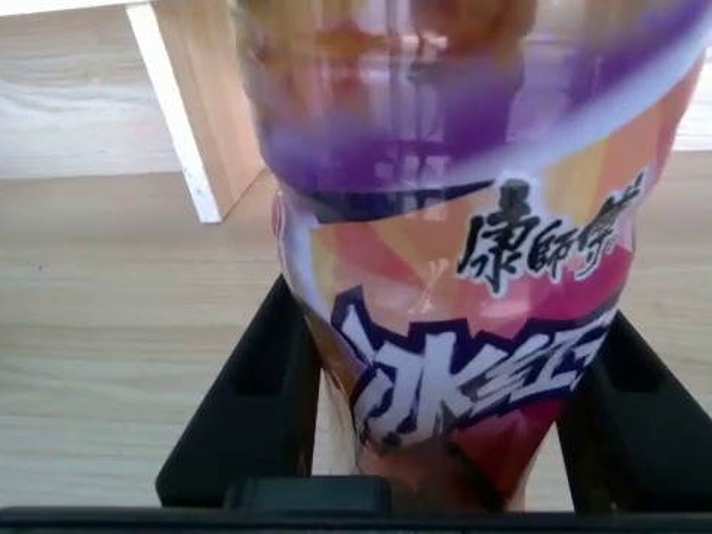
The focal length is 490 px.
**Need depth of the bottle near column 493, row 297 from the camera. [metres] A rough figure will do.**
The camera is 0.07 m from the bottle near column 493, row 297.

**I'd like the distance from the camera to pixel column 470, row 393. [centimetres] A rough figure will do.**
Roughly 8 cm from the viewpoint.

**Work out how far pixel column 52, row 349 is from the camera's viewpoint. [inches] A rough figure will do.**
Depth: 11 in.

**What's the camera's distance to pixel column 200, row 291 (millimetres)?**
306 mm, roughly.

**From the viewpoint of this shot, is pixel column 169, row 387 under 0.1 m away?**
no

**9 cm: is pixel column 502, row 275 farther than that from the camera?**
no

